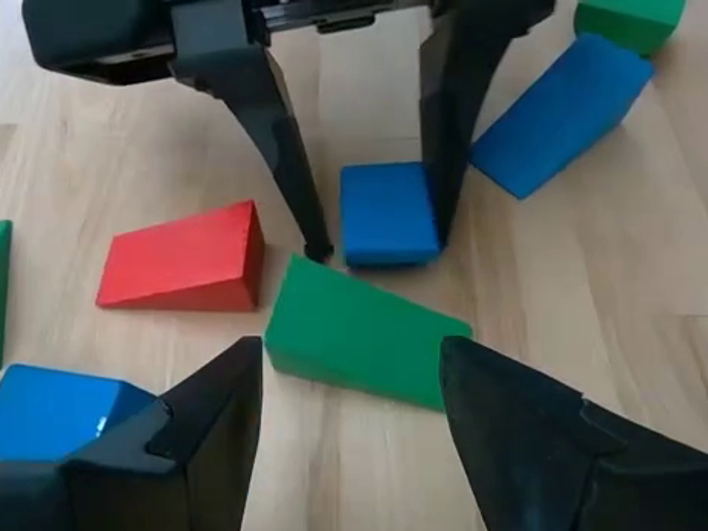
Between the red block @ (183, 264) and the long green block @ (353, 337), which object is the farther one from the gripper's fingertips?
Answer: The red block.
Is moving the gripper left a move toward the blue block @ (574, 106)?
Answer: No.
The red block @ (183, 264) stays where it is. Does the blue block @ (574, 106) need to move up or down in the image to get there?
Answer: Down.
